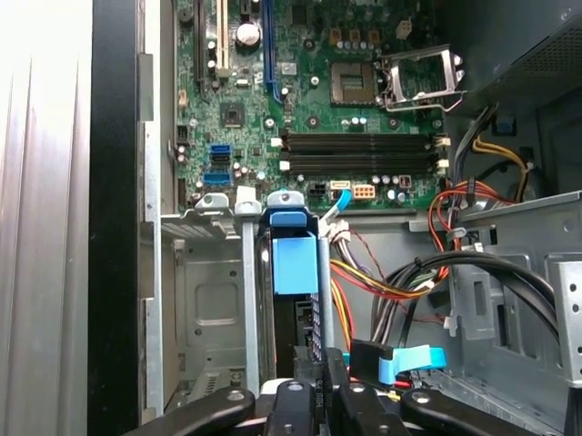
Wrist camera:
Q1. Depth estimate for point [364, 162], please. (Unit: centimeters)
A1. 31.7 centimeters.

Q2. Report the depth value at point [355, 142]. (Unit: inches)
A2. 12.6 inches.

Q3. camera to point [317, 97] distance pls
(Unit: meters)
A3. 0.325 meters.

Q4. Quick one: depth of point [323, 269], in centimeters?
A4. 17.4 centimeters.

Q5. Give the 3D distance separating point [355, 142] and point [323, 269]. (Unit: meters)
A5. 0.178 meters.

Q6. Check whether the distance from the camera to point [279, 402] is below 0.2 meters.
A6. Yes.

